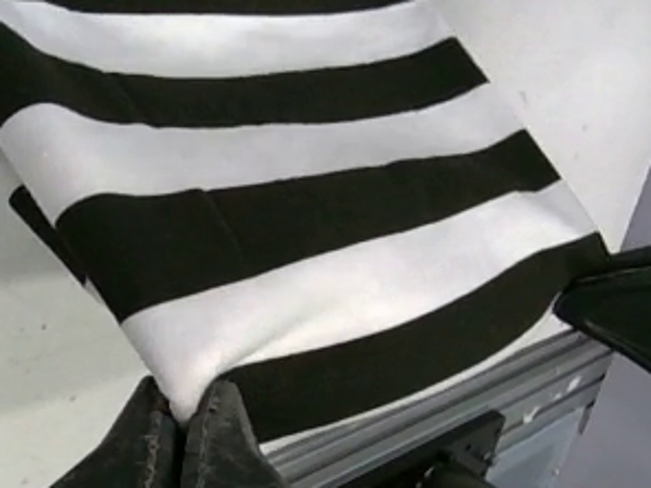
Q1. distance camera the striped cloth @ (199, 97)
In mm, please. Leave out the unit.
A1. 202

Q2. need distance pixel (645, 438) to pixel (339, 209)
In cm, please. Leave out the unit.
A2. 68.2

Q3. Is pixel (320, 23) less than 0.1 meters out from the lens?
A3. No.

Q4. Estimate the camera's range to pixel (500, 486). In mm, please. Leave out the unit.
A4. 754

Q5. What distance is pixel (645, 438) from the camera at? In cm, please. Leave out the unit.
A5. 79.9

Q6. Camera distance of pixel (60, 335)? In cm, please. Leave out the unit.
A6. 31.0

